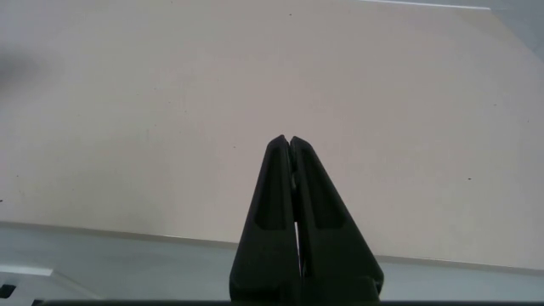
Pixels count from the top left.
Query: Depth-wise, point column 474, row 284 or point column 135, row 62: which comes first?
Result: point column 474, row 284
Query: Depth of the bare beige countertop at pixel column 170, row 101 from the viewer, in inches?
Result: 13.9 inches
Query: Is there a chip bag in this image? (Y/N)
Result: N
